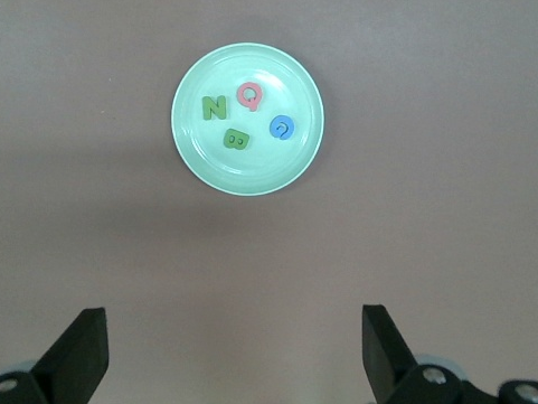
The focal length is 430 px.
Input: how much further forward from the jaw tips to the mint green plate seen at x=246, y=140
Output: 428 mm
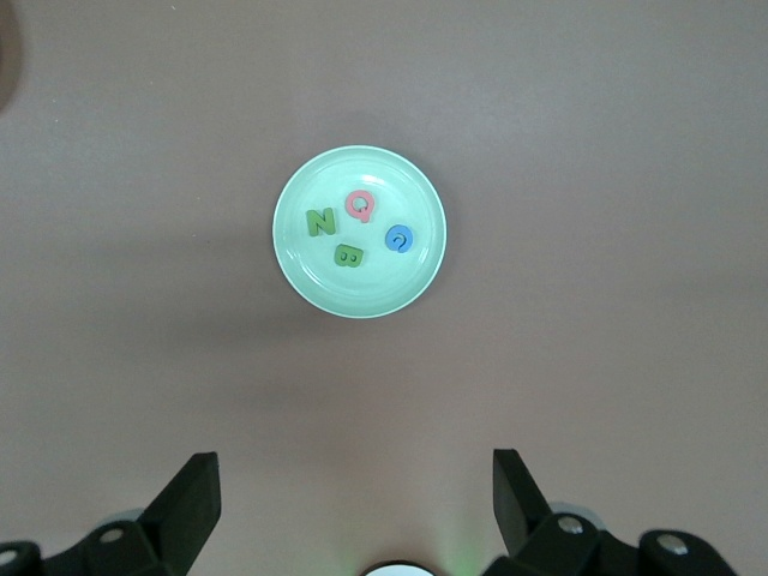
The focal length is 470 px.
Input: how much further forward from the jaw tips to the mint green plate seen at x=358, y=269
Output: 406 mm
